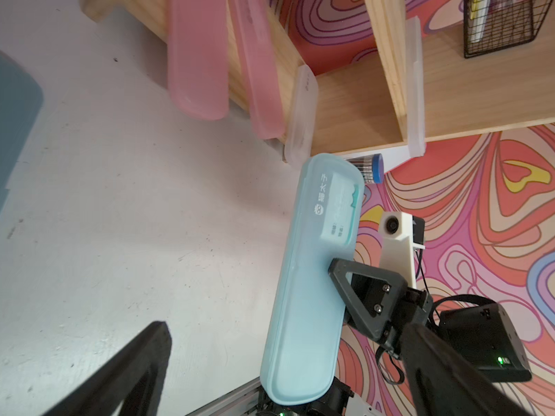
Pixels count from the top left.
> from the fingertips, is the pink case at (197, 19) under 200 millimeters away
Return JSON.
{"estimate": false}
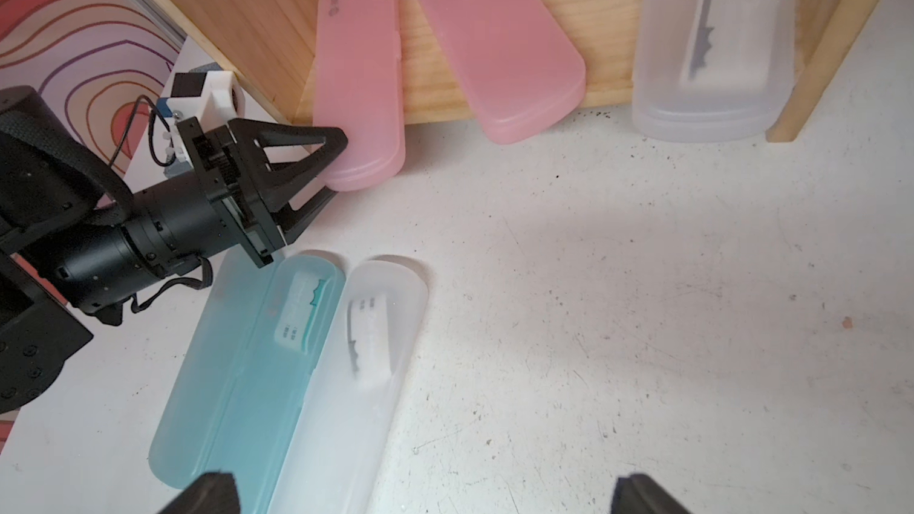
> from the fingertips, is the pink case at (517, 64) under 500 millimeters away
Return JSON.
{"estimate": true}
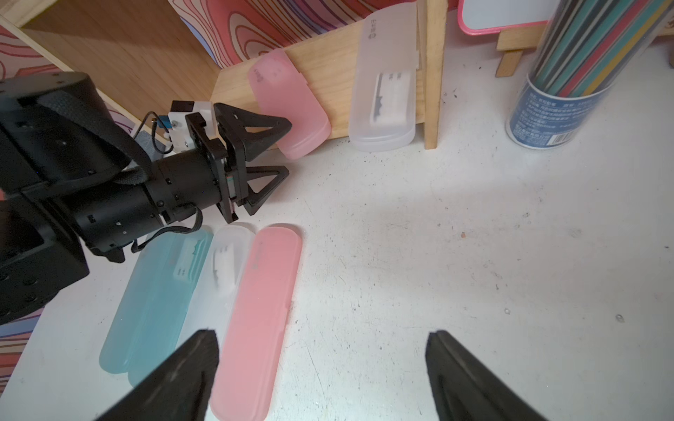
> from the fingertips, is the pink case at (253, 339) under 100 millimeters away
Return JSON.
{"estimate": false}
